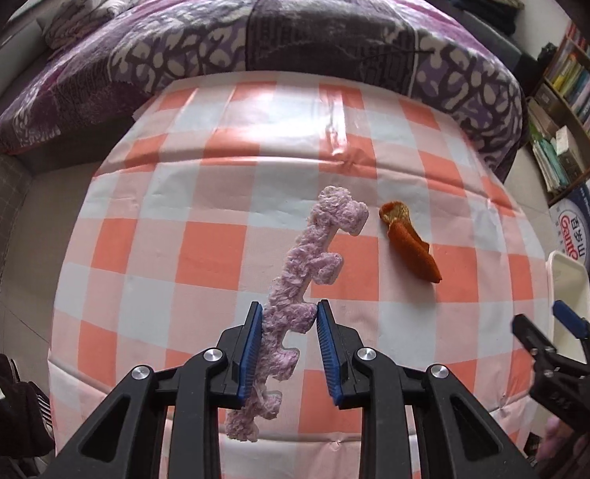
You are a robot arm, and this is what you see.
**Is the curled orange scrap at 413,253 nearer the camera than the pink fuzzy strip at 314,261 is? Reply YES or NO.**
NO

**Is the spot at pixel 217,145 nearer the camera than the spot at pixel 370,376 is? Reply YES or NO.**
NO

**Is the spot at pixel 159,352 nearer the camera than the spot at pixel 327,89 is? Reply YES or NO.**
YES

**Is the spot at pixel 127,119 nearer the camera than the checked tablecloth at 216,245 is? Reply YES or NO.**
NO

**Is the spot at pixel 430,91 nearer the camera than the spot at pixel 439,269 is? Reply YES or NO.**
NO

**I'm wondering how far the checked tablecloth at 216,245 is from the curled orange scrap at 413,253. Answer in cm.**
About 16.2 centimeters

